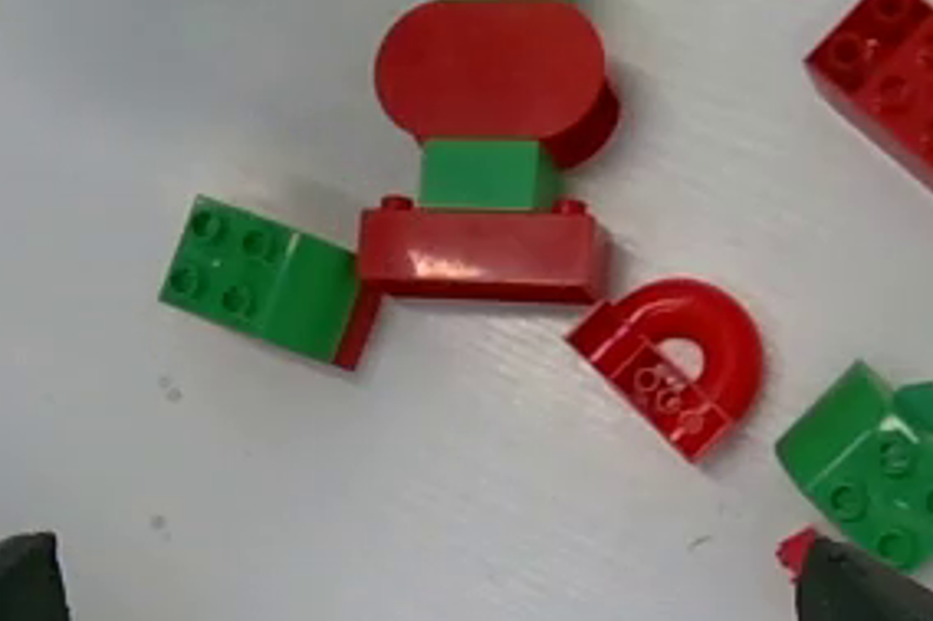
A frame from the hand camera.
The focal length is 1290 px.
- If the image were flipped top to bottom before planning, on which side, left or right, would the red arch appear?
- Right.
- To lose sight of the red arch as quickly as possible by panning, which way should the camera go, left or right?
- Left.
